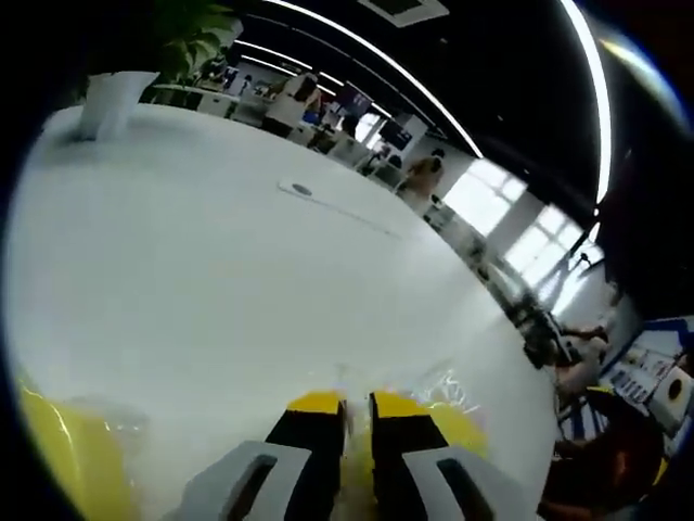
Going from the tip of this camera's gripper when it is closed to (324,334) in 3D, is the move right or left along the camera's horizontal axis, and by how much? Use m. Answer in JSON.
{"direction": "left", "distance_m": 0.023}

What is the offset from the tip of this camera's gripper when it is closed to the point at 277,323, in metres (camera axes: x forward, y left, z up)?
(0.028, 0.054, 0.021)

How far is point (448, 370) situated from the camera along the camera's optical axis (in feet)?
0.75

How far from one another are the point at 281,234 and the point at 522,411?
432 mm

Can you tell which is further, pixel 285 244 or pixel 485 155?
pixel 485 155

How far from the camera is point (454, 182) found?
4.73 m

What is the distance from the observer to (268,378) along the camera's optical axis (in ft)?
0.39

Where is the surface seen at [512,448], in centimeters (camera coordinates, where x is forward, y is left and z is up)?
(17.5, -18.8, -20.3)

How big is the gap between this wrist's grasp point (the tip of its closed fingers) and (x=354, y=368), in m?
0.04

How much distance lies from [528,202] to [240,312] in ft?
16.85

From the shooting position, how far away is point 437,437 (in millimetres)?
62

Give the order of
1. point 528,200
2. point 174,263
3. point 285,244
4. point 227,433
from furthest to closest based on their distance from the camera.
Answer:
point 528,200 > point 285,244 > point 174,263 > point 227,433

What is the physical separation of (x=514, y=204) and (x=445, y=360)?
195.20 inches

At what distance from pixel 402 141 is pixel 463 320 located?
139.67 inches

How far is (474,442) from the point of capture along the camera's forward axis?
0.11 metres

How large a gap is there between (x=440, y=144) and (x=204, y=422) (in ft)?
21.70

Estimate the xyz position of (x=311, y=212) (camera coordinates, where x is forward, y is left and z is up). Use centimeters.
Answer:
(33.1, 7.0, 10.5)

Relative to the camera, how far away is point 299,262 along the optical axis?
0.726 ft

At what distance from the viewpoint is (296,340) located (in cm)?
15.2

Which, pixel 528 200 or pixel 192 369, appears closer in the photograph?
pixel 192 369

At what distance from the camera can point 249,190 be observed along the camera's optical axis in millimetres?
271

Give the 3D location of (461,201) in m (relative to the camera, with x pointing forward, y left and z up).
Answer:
(4.580, -2.322, 1.818)

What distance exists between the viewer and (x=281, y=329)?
152mm

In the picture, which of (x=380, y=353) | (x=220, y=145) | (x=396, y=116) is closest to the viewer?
(x=380, y=353)

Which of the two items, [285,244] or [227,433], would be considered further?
[285,244]

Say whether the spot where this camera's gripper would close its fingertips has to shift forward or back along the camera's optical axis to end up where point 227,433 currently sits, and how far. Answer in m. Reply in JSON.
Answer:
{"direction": "back", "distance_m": 0.044}

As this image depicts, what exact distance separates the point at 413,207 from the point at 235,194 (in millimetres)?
3481
